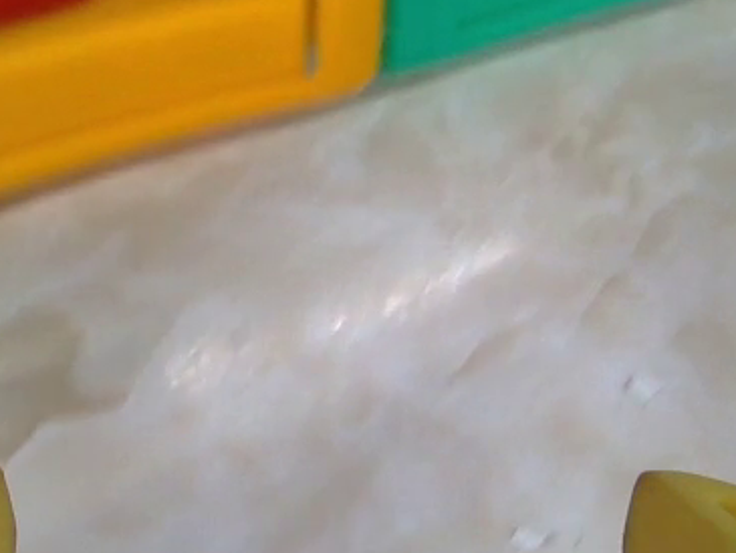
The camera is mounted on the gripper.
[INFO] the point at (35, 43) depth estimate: 0.133 m.
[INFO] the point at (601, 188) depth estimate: 0.223 m.
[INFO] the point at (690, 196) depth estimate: 0.232 m.
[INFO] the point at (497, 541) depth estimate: 0.202 m.
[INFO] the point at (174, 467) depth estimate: 0.179 m.
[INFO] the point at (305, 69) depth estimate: 0.161 m.
